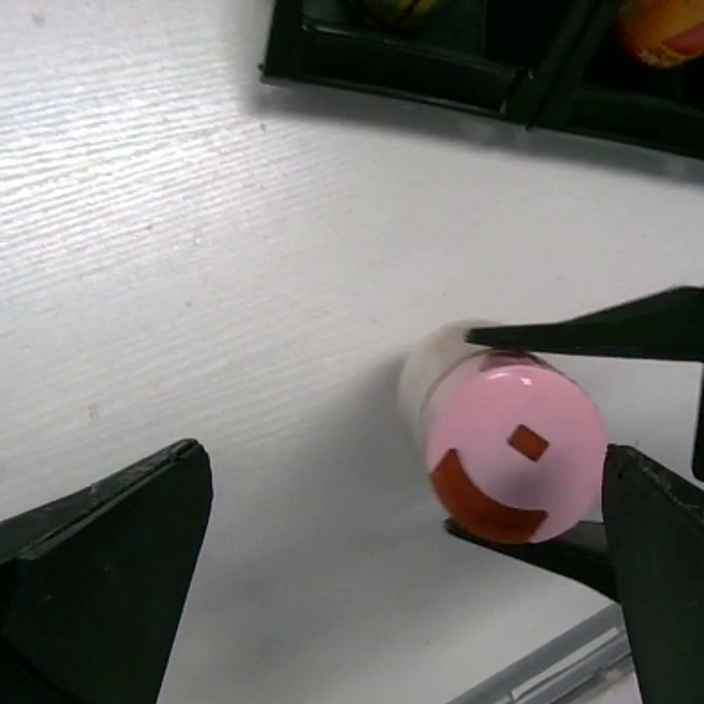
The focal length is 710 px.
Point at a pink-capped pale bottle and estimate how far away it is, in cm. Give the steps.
Pixel: (510, 435)
Edges: (427, 468), (580, 391)
Size in the image = √((580 - 427)² + (468 - 391)²) = 171 px
Actual size ≈ 4.3 cm
Distance from the camera = focal length · actual size / size in the image = 710 · 4.3 / 171 = 17.9 cm
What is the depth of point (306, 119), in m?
0.307
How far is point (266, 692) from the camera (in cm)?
32.2
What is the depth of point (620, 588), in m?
0.133
